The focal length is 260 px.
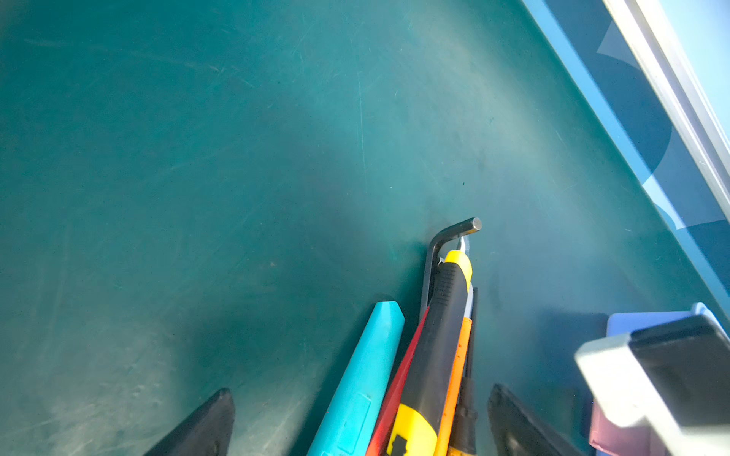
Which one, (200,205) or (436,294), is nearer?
(200,205)

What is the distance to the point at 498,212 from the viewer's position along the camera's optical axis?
23.6cm

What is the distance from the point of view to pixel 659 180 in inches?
16.15

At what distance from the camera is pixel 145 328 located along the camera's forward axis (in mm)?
114

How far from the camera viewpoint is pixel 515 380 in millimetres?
209

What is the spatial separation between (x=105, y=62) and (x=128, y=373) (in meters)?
0.138

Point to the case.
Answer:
(647,319)

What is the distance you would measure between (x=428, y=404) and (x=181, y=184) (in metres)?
0.160

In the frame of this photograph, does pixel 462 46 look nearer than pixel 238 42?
No

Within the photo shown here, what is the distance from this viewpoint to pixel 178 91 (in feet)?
0.445

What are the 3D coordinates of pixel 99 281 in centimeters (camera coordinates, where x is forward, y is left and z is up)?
(11.0, 11.3, -1.5)

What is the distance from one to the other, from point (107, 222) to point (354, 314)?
0.128 metres

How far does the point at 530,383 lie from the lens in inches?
8.52

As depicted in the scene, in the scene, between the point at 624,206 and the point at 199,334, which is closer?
the point at 199,334

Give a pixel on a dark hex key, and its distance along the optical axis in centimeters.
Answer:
(446,236), 18.1 centimeters

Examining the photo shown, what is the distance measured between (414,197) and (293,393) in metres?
0.145

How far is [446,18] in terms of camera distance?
0.827ft

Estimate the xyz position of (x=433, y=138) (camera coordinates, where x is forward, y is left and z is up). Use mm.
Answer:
(215, -61, 83)

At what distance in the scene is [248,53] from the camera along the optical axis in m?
0.156
